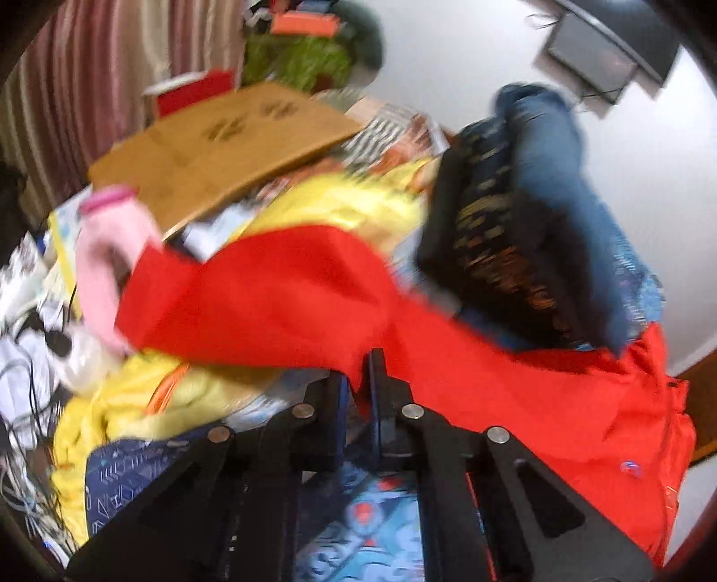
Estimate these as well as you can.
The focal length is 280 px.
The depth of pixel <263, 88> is 50.8cm.
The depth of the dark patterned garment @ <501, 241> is 19.3cm.
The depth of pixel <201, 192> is 32.6cm.
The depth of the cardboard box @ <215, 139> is 38.2cm.
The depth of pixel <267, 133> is 41.9cm.
